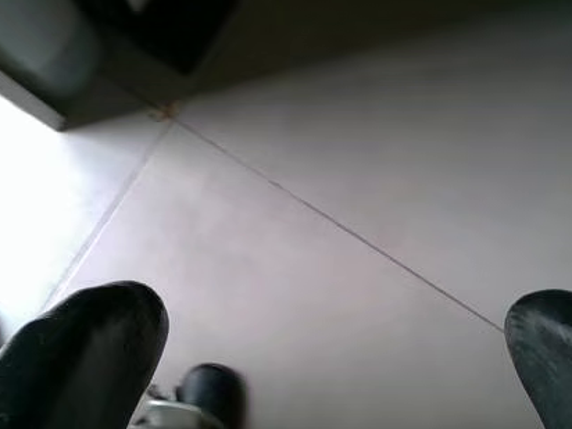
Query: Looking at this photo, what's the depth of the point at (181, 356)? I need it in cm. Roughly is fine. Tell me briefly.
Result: Somewhere near 63 cm.
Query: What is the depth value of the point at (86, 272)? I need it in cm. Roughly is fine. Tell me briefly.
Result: Depth: 65 cm.
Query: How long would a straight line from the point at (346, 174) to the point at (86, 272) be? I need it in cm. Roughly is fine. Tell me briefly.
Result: ~32 cm
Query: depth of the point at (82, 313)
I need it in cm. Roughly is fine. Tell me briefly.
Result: About 8 cm from the camera.
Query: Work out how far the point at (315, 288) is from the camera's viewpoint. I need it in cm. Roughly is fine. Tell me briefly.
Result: 64 cm or so.
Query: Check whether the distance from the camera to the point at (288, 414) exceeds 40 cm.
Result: yes
